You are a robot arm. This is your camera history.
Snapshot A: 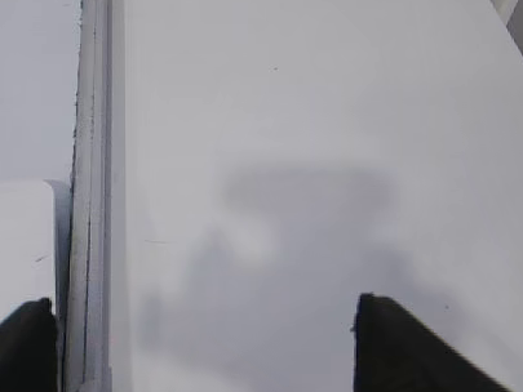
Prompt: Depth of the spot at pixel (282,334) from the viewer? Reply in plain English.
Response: Somewhere near 322 millimetres.

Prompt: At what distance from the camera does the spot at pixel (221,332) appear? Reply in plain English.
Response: Looks like 319 millimetres.

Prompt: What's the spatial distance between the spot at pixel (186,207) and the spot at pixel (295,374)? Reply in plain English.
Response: About 114 millimetres.

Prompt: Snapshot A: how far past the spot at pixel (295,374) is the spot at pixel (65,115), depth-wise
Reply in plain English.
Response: About 79 millimetres further away.

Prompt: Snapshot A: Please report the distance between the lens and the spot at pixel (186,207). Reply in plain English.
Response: The spot at pixel (186,207) sits about 364 millimetres away.

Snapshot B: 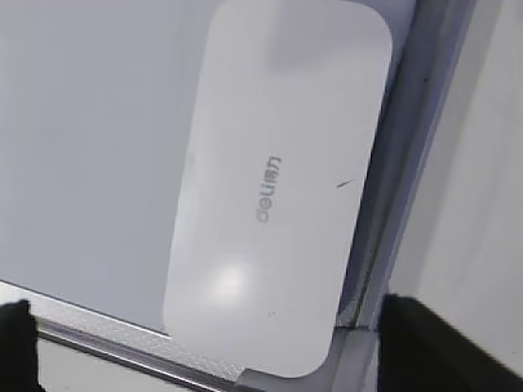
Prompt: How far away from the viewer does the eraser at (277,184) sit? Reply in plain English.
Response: It's roughly 222 millimetres from the lens.

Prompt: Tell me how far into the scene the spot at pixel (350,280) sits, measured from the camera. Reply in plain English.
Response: The camera is 248 millimetres from the spot at pixel (350,280).

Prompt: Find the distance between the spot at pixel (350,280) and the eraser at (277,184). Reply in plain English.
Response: 53 millimetres or so.

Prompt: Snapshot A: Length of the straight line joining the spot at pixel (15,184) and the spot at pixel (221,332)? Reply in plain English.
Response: Somewhere around 132 millimetres.

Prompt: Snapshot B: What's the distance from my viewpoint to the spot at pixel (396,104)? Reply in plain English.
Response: Roughly 243 millimetres.

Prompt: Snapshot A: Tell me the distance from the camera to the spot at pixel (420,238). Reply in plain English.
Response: I'd say 364 millimetres.

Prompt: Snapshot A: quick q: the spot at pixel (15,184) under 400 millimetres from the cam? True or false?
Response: true

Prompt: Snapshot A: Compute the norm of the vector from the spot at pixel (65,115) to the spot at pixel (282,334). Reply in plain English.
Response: Roughly 192 millimetres.

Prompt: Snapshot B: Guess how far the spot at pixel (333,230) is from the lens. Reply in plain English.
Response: It's about 220 millimetres away.

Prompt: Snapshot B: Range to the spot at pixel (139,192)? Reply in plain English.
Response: Somewhere near 264 millimetres.

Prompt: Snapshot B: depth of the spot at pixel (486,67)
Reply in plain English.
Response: Approximately 247 millimetres.

